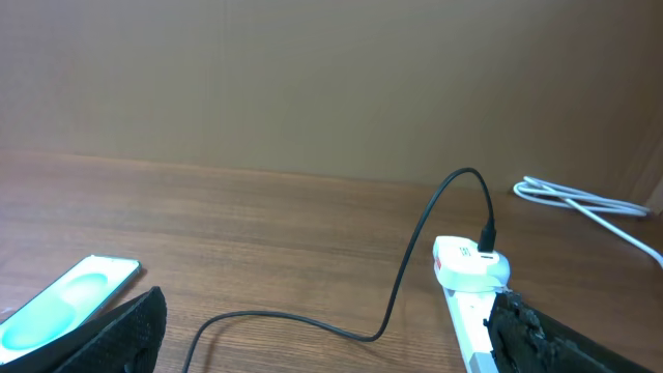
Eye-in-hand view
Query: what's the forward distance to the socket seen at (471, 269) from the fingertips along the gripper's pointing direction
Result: 19.6 cm from the fingertips.
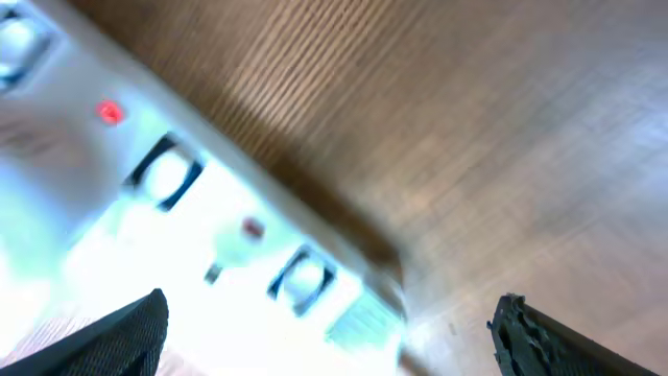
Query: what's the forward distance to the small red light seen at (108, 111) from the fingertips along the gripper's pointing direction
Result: 2.6 cm from the fingertips.
